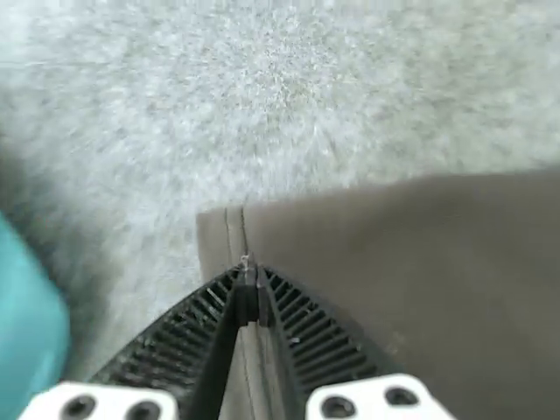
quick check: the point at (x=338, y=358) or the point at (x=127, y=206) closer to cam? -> The point at (x=338, y=358)
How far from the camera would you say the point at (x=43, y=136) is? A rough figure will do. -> Approximately 18 cm
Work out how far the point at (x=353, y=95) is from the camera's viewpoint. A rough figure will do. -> Approximately 18 cm
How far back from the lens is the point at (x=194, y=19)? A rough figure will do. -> Approximately 19 cm
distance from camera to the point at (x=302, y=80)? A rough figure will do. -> Approximately 18 cm
